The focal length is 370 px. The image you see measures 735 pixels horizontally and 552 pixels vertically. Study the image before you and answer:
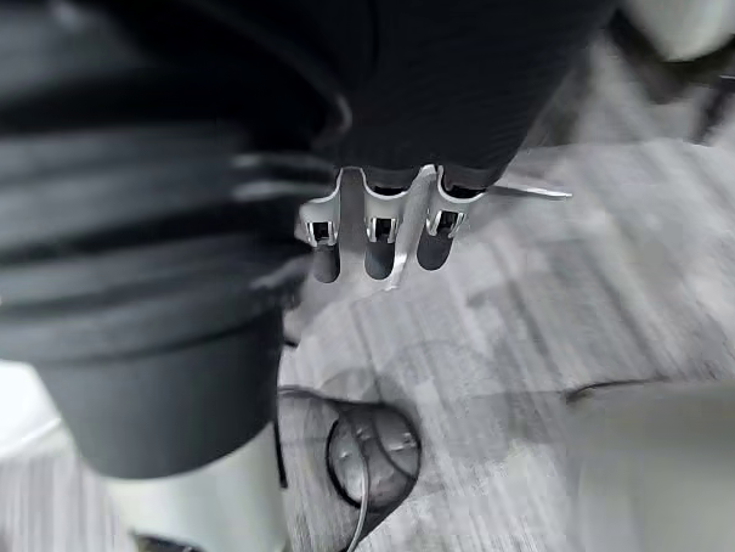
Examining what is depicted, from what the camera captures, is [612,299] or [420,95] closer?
[420,95]

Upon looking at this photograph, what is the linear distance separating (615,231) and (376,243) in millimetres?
520

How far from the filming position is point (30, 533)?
2.722ft

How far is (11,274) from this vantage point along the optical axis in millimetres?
39

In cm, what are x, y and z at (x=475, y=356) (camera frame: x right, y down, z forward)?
(17.3, 13.0, 58.4)

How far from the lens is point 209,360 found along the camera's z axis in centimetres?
5.7

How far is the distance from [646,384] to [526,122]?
21.98 inches

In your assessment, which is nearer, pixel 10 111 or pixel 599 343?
pixel 10 111

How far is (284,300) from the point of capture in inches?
2.69

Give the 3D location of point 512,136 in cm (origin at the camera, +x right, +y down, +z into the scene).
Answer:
(2.8, -2.6, 7.2)

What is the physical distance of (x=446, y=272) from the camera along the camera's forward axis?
2.103ft

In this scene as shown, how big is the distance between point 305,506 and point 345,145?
2.430 feet

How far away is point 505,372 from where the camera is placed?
55.9 centimetres

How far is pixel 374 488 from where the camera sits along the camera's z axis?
0.570 m

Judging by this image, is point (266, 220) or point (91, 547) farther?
point (91, 547)

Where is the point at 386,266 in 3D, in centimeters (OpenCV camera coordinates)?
(1.0, -0.5, 19.4)

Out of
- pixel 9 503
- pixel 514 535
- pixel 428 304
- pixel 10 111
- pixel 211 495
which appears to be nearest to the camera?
pixel 10 111

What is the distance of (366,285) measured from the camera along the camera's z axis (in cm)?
70.7

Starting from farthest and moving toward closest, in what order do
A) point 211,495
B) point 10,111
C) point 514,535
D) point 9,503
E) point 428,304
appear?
point 9,503, point 428,304, point 514,535, point 211,495, point 10,111

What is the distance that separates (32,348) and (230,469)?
0.036 metres

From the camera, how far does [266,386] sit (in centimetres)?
6.8

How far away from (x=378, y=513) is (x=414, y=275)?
395mm

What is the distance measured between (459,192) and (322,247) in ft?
0.176
